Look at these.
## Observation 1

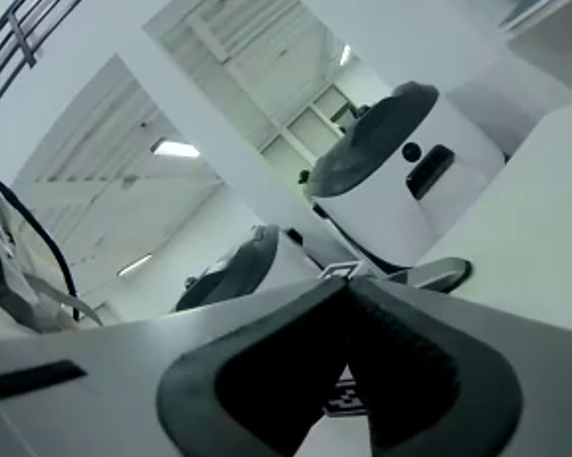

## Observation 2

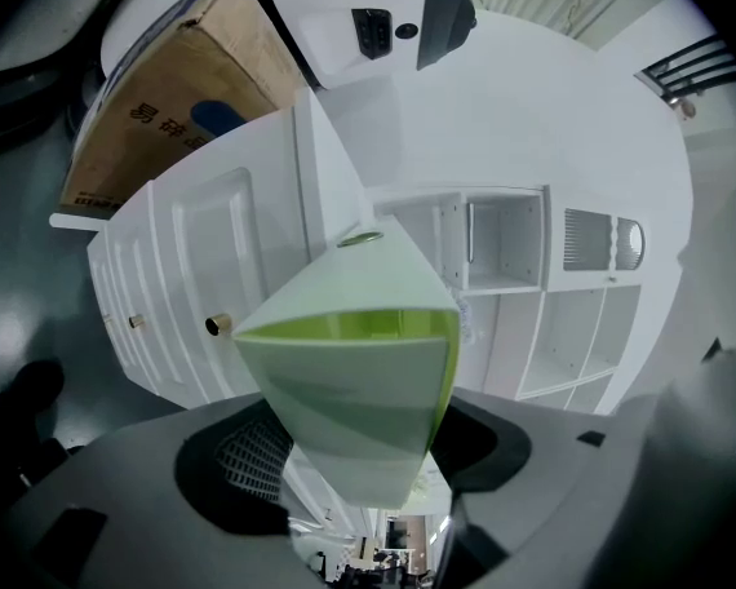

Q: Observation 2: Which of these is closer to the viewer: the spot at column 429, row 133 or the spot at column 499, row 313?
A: spot at column 429, row 133
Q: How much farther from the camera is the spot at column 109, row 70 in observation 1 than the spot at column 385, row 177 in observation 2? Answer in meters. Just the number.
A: 0.941
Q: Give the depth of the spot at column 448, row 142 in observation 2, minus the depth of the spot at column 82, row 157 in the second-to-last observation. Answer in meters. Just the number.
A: -1.980
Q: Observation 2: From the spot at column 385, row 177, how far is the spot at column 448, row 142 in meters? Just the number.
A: 0.282
